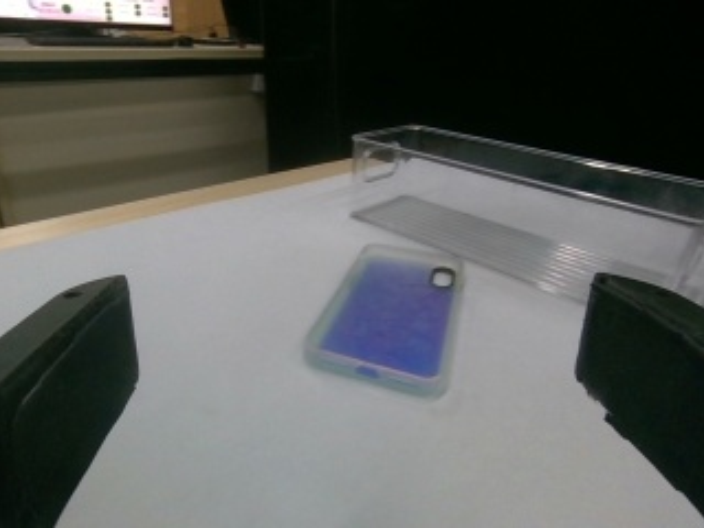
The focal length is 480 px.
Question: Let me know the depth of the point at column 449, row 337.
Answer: Approx. 0.282 m

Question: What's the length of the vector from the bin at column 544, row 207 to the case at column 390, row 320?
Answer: Approx. 0.137 m

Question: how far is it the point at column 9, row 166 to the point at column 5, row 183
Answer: Approx. 0.050 m

